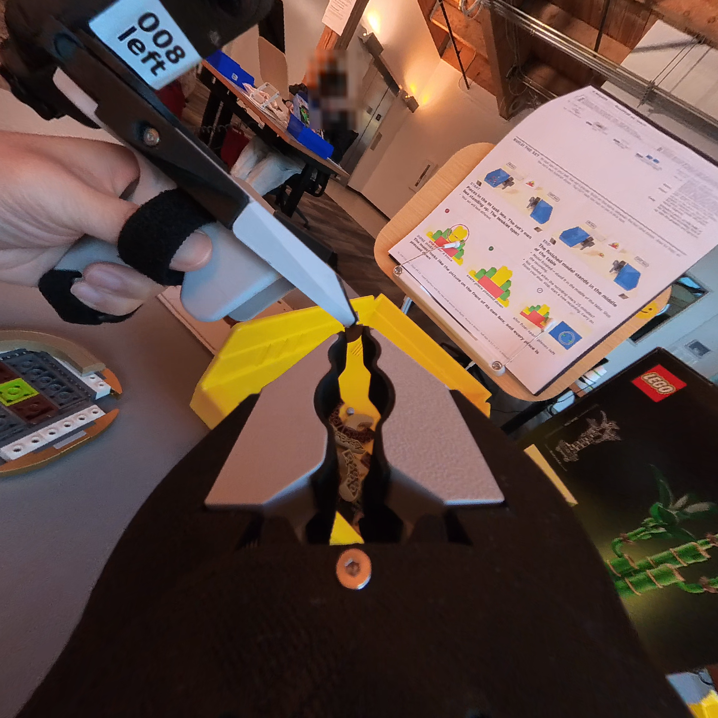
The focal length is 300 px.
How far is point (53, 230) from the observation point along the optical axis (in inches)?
4.86

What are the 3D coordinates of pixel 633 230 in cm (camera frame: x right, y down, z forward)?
(33.7, -15.8, 37.1)

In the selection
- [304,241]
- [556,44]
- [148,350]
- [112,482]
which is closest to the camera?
[112,482]

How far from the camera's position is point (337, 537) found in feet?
0.658

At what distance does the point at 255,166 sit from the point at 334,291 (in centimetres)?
288.7

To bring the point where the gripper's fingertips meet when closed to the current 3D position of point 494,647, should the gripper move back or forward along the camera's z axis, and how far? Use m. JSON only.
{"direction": "back", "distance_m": 0.111}

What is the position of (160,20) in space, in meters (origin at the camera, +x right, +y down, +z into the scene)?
(-0.088, -0.150, 0.134)

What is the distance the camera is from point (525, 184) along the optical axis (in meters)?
0.411

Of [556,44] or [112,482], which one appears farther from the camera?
[556,44]

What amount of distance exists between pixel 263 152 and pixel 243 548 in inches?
116.92

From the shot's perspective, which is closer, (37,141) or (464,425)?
(464,425)

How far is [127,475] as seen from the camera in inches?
7.84

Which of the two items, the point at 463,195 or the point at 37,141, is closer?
the point at 37,141

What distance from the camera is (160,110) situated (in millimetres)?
123

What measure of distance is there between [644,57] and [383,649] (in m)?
5.244

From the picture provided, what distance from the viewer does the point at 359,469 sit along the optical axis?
0.307 m

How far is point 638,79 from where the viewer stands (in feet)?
9.513

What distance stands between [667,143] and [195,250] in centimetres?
60.4

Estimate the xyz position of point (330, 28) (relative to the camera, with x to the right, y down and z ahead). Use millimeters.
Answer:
(-263, -3005, 2737)

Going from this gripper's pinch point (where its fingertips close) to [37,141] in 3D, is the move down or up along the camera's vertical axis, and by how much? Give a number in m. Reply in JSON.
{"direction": "up", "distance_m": 0.073}

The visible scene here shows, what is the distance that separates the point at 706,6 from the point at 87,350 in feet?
15.512

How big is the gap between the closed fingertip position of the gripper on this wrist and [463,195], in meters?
0.391

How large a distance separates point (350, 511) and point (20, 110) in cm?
68.1

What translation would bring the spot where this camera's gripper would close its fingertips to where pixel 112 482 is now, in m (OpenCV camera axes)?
(-0.156, 0.092, 0.038)

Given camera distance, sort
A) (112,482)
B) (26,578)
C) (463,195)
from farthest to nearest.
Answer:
(463,195) → (112,482) → (26,578)

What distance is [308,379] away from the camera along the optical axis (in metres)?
0.101

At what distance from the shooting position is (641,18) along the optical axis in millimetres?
3089
